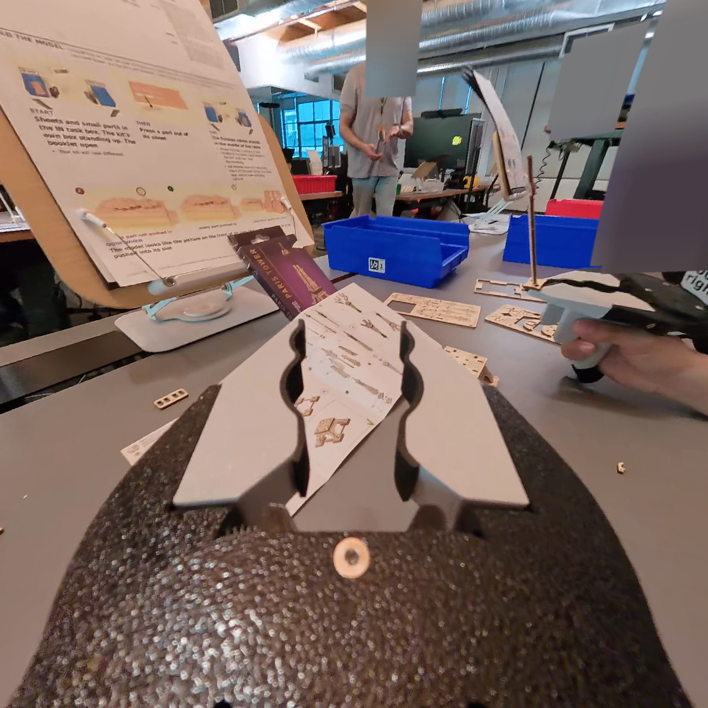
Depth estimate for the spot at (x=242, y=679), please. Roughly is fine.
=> 4cm
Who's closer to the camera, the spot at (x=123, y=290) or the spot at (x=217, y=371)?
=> the spot at (x=123, y=290)
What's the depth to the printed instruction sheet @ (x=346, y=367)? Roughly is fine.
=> 33cm
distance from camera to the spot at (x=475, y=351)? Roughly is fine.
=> 41cm
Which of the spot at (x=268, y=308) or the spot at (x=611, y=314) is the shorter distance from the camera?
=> the spot at (x=611, y=314)
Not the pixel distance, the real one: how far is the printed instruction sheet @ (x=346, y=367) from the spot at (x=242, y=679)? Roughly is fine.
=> 30cm
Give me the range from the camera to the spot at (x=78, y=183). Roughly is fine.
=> 29cm
